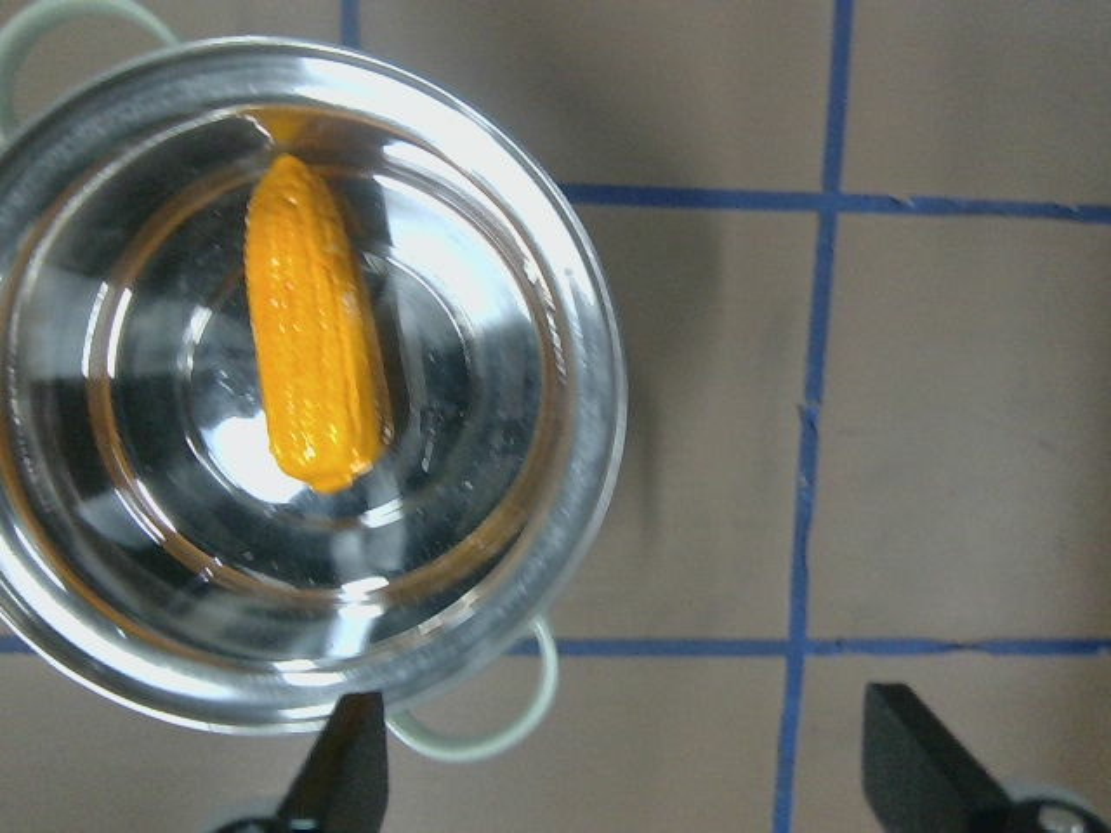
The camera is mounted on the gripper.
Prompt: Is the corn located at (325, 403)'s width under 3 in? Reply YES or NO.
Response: YES

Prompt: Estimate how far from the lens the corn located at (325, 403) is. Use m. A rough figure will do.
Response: 0.31 m

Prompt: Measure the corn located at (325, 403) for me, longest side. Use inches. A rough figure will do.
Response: 5 in

